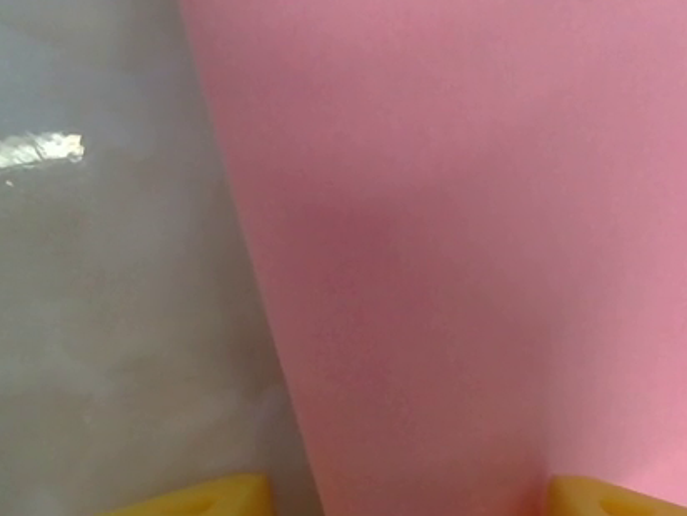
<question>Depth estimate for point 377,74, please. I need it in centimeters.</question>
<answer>8.2cm from the camera.</answer>
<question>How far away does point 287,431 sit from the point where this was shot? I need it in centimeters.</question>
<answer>Roughly 9.4cm from the viewpoint.</answer>
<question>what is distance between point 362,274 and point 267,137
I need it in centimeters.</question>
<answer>I'd say 2.1cm.</answer>
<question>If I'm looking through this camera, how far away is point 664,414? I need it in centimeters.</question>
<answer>I'd say 10.6cm.</answer>
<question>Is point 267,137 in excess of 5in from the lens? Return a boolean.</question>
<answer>False</answer>
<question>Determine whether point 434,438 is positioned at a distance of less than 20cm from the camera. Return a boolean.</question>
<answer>True</answer>
